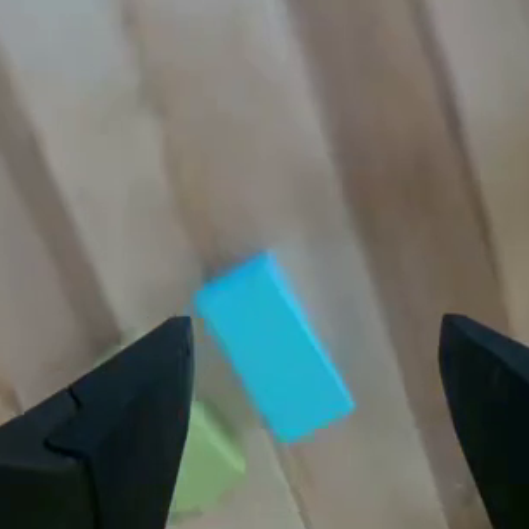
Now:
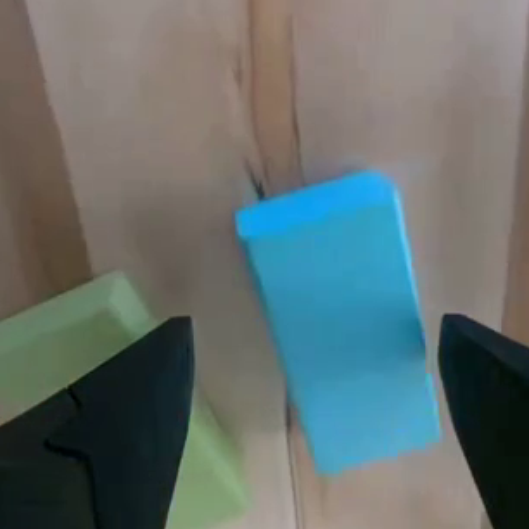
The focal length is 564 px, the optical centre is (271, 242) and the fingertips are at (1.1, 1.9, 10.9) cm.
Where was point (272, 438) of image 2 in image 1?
[256, 432]
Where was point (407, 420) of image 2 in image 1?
[330, 400]
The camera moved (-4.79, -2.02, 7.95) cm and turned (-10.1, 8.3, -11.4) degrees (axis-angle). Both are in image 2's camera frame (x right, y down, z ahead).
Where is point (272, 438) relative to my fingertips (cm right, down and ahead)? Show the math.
Match in image 1: (256, 432)
Lens distortion: small
With the camera's turn undone = (256, 432) rotated by (10.1, -8.3, 11.4) degrees = (149, 315)
Shift in x = 149 - 272 = -123 px
Pixels from centre = 149 - 271 = -122 px
Depth = (focal length × move right - pixels from centre × move ahead) / shift = (564 × (-4.79) - (-122) × 7.95) / (-123) = (-2701.56 - (-969.9)) / (-123) = -1731.66 / (-123) = 14.1 cm
Right of the camera = (x - centre x) × depth / focal length = (272 - 271) × 14.1 / 564 = 0.0 cm
Down from the camera = (y - centre y) × depth / focal length = (438 - 242) × 14.1 / 564 = 4.9 cm
Offset = (right, down, depth) - fingertips = (0.0, 4.9, 14.1) - (1.1, 1.9, 10.9) = (-1.1, 3.0, 3.2) cm
Would closing now pinch that exact spot? no
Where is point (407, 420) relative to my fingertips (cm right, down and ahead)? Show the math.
Match in image 1: (330, 400)
Lens distortion: small
With the camera's turn undone = (330, 400) rotated by (10.1, -8.3, 11.4) degrees = (226, 297)
Shift in x = 226 - 407 = -181 px
Pixels from centre = 226 - 271 = -45 px
Depth = (focal length × move right - pixels from centre × move ahead) / shift = (564 × (-4.79) - (-45) × 7.95) / (-181) = (-2701.56 - (-357.75)) / (-181) = -2343.81 / (-181) = 12.9 cm
Right of the camera = (x - centre x) × depth / focal length = (407 - 271) × 12.9 / 564 = 3.1 cm
Down from the camera = (y - centre y) × depth / focal length = (420 - 242) × 12.9 / 564 = 4.1 cm
Offset = (right, down, depth) - fingertips = (3.1, 4.1, 12.9) - (1.1, 1.9, 10.9) = (2.0, 2.2, 2.0) cm
Would closing now pinch that exact spot? no
